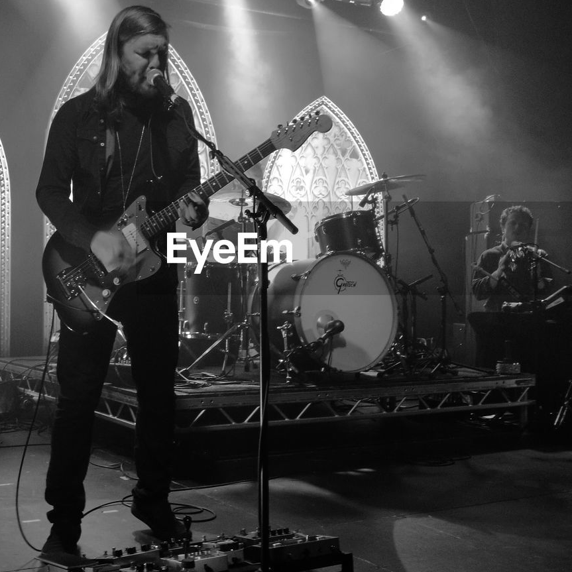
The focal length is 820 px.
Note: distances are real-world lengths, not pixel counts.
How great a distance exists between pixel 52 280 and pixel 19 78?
6.17 m

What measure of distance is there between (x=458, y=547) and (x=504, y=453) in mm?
2271

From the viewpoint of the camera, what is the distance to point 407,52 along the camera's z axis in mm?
10318

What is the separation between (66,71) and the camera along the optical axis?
27.8ft

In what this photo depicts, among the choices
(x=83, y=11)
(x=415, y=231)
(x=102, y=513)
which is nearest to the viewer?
(x=102, y=513)

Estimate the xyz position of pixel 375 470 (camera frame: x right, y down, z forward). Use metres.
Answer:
(0.50, 1.03, 4.67)

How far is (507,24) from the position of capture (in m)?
9.02

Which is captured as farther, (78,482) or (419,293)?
(419,293)

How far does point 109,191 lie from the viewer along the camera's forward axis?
295 cm

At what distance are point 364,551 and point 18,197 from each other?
6254mm

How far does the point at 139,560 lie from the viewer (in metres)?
2.35

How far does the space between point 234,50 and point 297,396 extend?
559 centimetres

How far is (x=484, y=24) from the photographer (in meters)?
9.35

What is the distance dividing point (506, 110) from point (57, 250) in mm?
7455

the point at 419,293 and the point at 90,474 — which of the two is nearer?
the point at 90,474

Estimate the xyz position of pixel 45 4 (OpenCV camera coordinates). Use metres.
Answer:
(-2.52, -2.94, 8.37)

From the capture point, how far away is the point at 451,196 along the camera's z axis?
10.2 metres

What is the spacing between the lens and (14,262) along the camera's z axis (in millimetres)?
8167

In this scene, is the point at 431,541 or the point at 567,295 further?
the point at 567,295

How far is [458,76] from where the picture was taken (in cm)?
988

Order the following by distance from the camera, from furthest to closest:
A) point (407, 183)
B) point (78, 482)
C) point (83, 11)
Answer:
point (83, 11), point (407, 183), point (78, 482)

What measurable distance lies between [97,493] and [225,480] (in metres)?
0.73

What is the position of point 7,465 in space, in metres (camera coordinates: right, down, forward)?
(-1.61, 1.04, 4.73)
